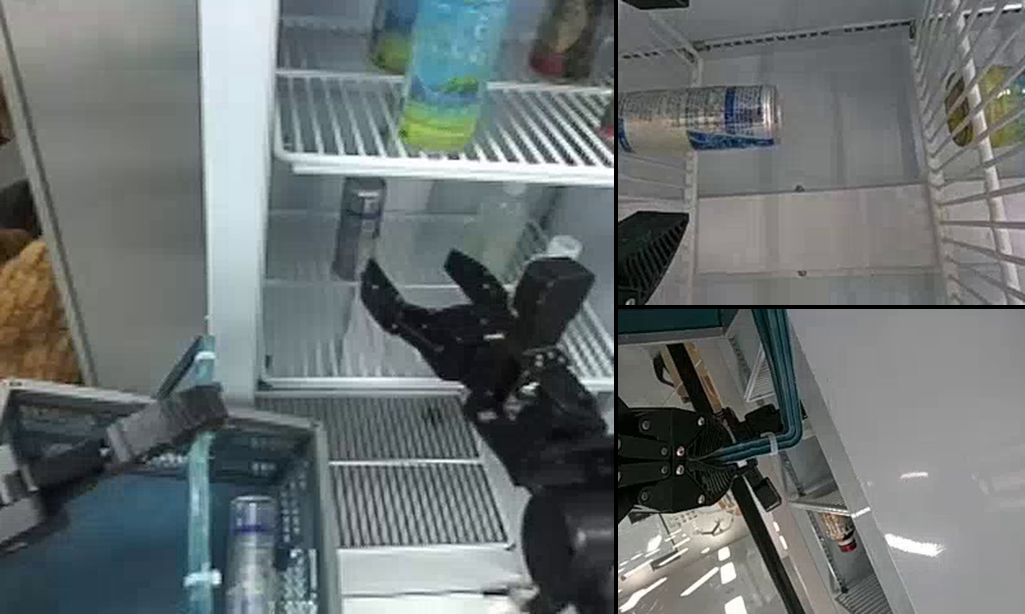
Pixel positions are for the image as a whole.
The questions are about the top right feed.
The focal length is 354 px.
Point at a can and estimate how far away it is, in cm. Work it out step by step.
Position in the image: (693, 119)
Endpoints: (693, 87), (696, 149)
Size in the image = √((696 − 693)² + (149 − 87)²) = 62 px
Actual size ≈ 4.9 cm
Depth = focal length × actual size / size in the image = 354 × 4.9 / 62 = 28.0 cm
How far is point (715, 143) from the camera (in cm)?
28.0
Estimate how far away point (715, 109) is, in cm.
27.3
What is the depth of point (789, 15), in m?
0.40
